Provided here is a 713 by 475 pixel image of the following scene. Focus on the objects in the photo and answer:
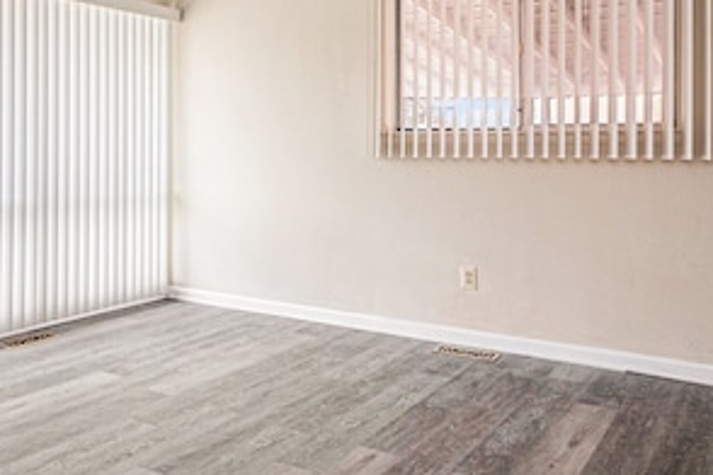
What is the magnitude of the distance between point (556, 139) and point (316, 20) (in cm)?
172

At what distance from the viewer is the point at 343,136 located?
484 cm

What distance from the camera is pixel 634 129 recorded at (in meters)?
3.94

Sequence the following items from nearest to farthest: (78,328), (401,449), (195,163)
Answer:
(401,449)
(78,328)
(195,163)

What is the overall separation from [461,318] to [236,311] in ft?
5.15

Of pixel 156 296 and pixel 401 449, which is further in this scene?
pixel 156 296

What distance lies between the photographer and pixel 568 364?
425 cm

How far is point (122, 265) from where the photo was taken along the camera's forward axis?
5182 mm

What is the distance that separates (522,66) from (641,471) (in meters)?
2.12

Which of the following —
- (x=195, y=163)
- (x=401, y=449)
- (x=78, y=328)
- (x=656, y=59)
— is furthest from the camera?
(x=195, y=163)

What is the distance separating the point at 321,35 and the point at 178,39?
1.25m

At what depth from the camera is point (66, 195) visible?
4675mm

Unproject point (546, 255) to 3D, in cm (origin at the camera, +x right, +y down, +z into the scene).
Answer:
(100, 7, 430)

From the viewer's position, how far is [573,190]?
419 cm

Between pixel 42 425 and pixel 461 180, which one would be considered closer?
pixel 42 425

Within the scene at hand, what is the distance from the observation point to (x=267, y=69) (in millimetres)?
5053

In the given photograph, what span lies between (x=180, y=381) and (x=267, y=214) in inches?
67.7

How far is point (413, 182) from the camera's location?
4.64m

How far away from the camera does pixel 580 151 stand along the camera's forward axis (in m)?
4.10

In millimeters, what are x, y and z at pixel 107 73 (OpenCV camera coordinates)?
(-1689, -1105, 4867)

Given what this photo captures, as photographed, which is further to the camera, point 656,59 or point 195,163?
point 195,163

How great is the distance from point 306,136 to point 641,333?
7.34 feet

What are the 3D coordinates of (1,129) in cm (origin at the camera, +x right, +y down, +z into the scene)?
(-209, -63, 418)
